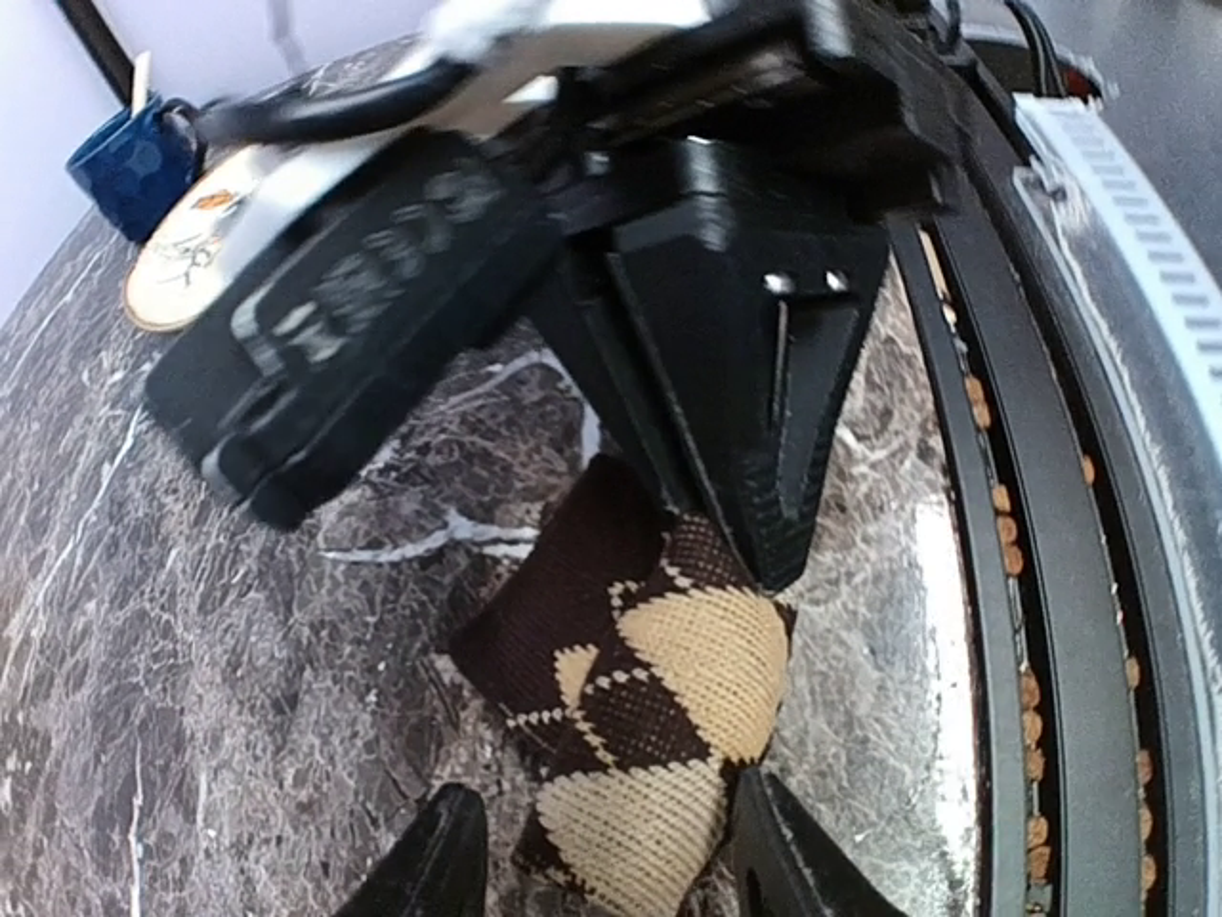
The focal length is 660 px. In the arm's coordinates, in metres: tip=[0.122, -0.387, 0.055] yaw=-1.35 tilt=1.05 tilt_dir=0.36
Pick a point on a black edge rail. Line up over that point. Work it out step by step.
Black edge rail: pixel (1003, 778)
Spot straight below the gripper: (618, 806)
Offset right in the picture ≈ 0.077 m
Offset up in the picture ≈ -0.003 m
Picture right, in the arm's axes = (cos(yaw), sin(yaw)) = (cos(-1.35), sin(-1.35)) = (0.219, -0.976)
Picture up, in the arm's axes = (-sin(yaw), cos(yaw)) = (0.976, 0.219)
Move = offset right × picture right + offset up × picture up = 0.077 × (0.219, -0.976) + (-0.003) × (0.976, 0.219) = (0.014, -0.076) m
Goal = tip + move = (0.122, -0.387) + (0.014, -0.076) = (0.136, -0.463) m
Distance to move = √(0.014² + (-0.076)²) = 0.077 m
Lined up to begin with (within 0.02 m)? 0.077 ≥ 0.02, so no
